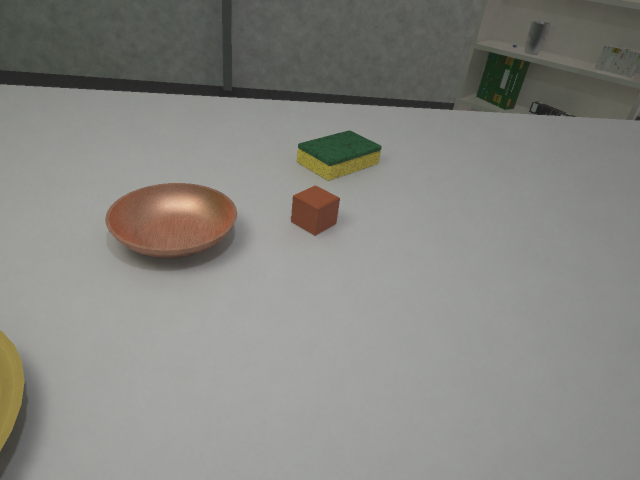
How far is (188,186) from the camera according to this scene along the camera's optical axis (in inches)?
17.70

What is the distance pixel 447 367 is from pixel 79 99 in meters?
0.641

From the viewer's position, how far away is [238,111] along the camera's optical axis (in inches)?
27.62

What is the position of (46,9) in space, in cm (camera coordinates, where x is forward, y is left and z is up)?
(284.4, 170.8, 144.0)

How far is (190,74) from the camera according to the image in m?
3.154

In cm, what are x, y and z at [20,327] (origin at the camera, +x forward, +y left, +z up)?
(31.7, 20.9, -6.1)

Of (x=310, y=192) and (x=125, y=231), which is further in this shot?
(x=310, y=192)

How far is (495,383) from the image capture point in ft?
1.051

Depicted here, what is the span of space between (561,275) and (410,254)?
14.5 cm

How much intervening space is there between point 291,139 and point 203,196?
222 millimetres

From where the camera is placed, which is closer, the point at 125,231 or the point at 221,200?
the point at 125,231

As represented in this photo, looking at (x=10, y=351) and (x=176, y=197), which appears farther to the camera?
(x=176, y=197)

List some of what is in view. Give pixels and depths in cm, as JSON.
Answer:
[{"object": "sponge", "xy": [338, 154], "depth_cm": 54.7}]

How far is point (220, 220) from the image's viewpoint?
43.2cm

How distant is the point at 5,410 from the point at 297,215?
277 millimetres

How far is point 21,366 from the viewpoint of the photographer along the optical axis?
0.267 metres

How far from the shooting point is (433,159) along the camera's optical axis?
62.9 cm

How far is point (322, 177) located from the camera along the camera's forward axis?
0.549m
